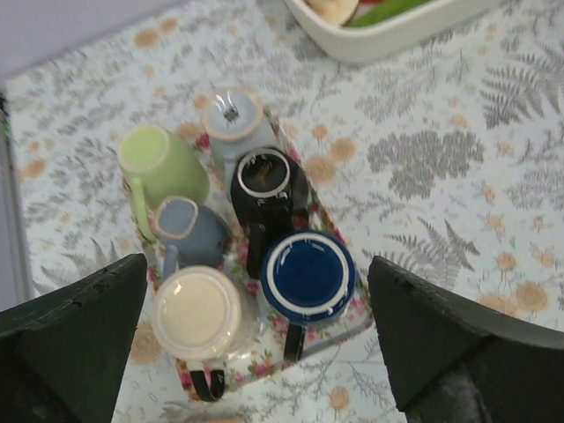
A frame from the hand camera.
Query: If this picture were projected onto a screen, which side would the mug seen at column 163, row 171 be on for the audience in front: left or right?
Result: left
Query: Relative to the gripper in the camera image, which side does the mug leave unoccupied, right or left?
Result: right
